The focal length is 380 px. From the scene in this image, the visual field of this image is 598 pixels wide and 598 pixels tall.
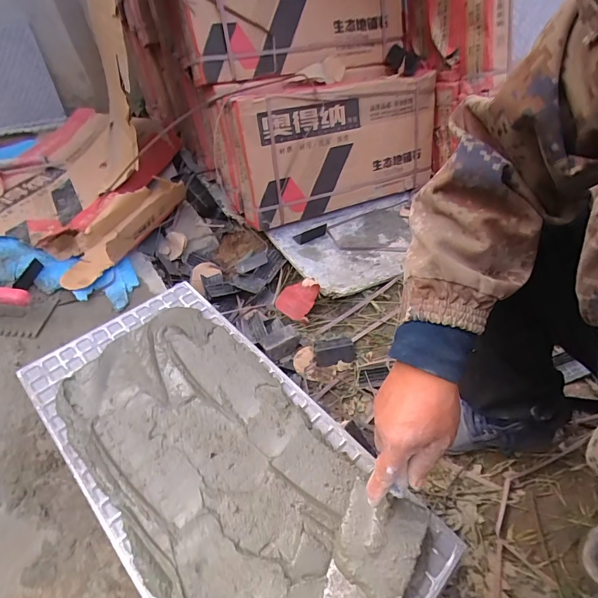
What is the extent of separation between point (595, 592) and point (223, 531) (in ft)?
1.867

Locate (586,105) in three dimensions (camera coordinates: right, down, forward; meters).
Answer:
(0.203, -0.136, 0.270)

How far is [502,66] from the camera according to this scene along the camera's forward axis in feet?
3.156

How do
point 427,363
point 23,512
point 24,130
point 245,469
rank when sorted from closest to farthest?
point 427,363
point 245,469
point 23,512
point 24,130

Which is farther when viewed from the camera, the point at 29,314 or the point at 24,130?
the point at 24,130

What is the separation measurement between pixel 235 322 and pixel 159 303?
246 mm

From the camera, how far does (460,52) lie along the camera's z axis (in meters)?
1.035

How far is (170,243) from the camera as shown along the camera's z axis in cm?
102.7

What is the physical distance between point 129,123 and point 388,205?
0.754 m

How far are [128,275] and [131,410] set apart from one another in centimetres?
47.0

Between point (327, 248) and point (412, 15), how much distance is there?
75.2 centimetres

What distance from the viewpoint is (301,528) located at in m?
0.455

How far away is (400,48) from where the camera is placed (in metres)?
1.105

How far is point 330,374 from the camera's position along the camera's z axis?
837 mm

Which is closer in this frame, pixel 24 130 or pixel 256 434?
pixel 256 434

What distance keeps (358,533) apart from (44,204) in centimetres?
114.5

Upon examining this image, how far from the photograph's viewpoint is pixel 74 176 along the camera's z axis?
1178 mm

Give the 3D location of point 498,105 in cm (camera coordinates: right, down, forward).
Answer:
(16.3, -15.9, 31.4)

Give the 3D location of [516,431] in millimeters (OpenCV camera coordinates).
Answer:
(347, 212, 612)

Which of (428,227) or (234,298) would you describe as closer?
(428,227)

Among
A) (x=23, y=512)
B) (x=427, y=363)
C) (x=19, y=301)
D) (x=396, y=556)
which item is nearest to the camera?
(x=427, y=363)

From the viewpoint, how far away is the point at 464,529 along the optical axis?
646 millimetres

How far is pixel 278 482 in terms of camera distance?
490 millimetres
